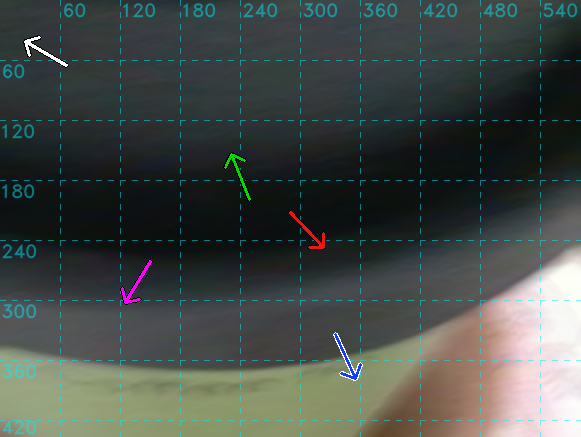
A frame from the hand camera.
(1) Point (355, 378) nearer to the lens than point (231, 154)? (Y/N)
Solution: N
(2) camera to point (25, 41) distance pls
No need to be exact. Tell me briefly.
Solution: 48 millimetres, roughly.
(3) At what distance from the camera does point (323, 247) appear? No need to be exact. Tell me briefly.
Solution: Its depth is about 55 millimetres.
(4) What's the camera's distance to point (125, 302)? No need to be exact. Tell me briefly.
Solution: 51 millimetres from the camera.
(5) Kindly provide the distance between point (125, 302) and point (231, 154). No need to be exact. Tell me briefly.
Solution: Roughly 11 millimetres.
